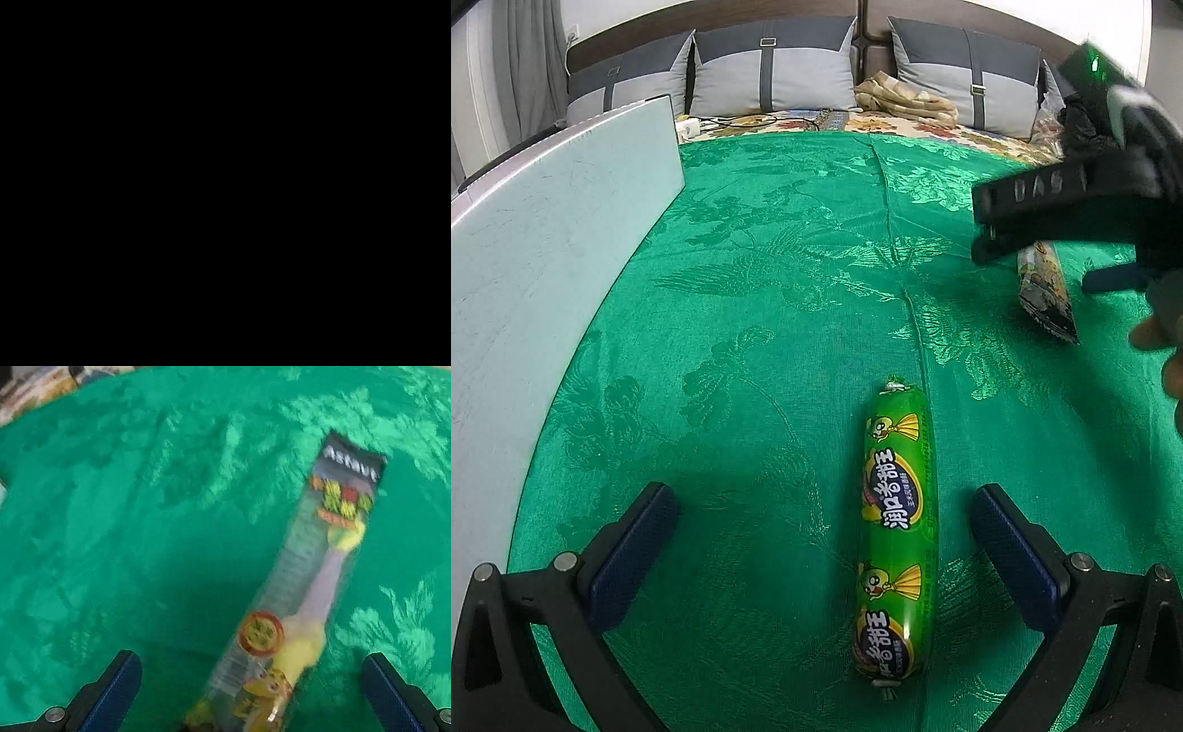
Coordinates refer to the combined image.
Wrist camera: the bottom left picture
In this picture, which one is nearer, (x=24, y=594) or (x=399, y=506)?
(x=399, y=506)

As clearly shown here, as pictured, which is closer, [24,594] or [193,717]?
[193,717]

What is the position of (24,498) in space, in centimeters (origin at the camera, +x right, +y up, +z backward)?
(-20.5, 5.5, -24.1)

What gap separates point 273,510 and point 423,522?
0.09 meters

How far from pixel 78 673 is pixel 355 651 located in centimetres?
14.9

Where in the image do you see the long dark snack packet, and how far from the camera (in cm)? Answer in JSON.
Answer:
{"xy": [285, 630], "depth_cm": 11.5}

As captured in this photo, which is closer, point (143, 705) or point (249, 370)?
point (143, 705)

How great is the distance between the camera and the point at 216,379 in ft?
0.88

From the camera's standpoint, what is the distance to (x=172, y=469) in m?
0.20

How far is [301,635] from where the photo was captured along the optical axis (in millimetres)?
115

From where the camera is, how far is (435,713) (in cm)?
6.0

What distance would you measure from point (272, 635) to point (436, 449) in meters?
0.19

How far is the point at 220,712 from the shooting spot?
10.1 cm

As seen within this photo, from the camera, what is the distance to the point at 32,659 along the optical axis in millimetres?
149

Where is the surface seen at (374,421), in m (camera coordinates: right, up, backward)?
(0.117, 0.106, -0.197)

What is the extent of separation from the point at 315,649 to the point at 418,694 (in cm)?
5.1

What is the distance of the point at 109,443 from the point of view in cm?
24.7

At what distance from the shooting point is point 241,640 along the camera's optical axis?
0.11 meters
